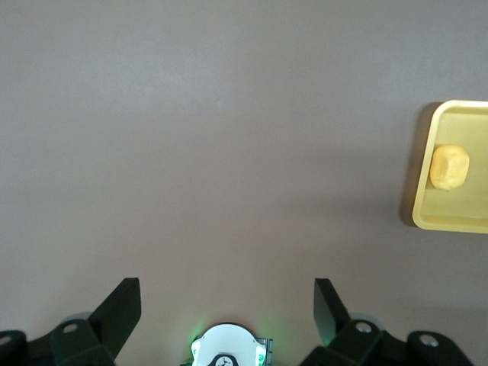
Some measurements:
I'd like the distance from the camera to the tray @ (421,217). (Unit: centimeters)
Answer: approximately 61.6 centimeters
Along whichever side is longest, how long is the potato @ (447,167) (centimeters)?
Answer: approximately 9.0 centimeters
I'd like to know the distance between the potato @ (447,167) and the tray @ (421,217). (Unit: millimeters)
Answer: approximately 117 millimeters
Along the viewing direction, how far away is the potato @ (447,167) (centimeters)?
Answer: approximately 56.2 centimeters
